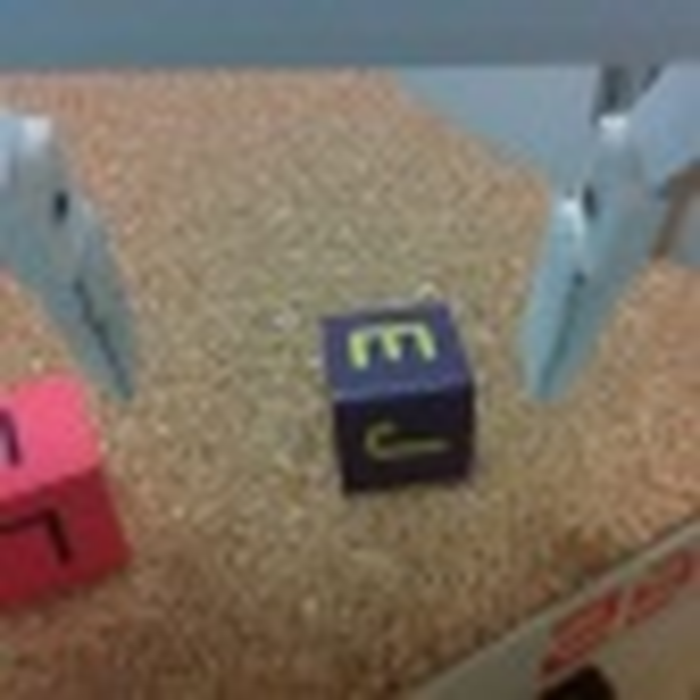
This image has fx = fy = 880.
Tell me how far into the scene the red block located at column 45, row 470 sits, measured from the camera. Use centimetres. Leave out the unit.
20.1
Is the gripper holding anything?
No, it's empty.
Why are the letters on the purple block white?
They're yellow, not white.
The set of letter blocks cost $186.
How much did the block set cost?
The block set cost $186.
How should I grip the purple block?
Close the fingers gently on two opposite sides of it.
